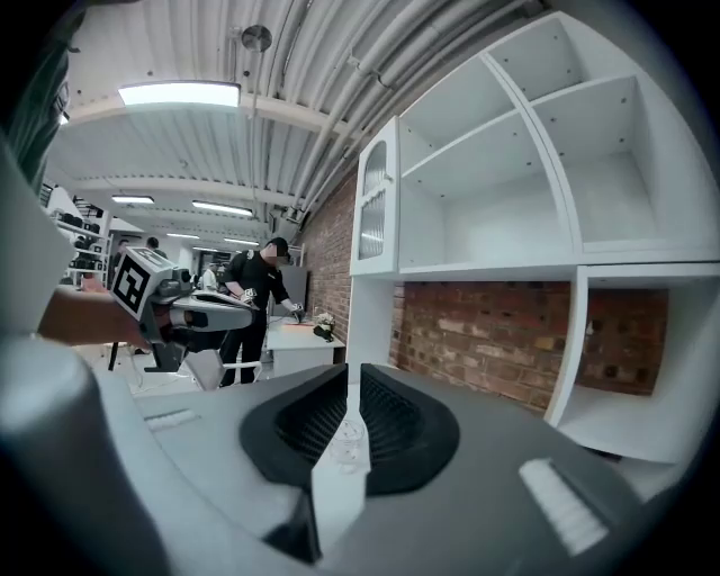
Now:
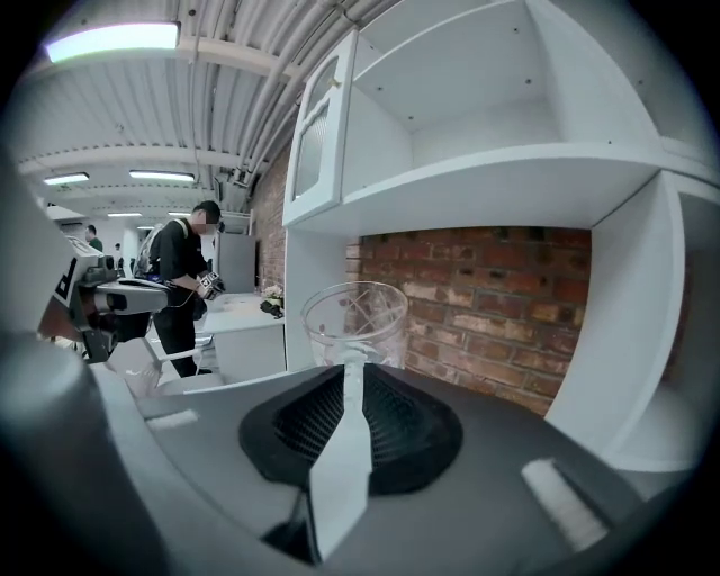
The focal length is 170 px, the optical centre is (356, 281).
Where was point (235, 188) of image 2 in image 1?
[288, 223]
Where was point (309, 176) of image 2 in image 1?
[370, 245]
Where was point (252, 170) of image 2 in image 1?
[304, 209]
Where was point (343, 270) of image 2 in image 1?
[391, 306]
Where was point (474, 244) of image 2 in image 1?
[490, 292]
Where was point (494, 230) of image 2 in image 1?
[504, 282]
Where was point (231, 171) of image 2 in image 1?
[283, 208]
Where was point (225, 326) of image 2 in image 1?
[283, 345]
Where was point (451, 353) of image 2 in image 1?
[474, 374]
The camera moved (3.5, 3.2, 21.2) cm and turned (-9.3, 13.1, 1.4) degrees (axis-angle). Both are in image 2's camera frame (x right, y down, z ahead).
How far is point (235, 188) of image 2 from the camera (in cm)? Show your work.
Same point in image 1: (288, 223)
Lens distortion: too large to triangulate
Estimated depth ≈ 273.8 cm
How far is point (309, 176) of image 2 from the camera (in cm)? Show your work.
Same point in image 1: (370, 245)
Lens distortion: too large to triangulate
Estimated depth ≈ 37.0 cm
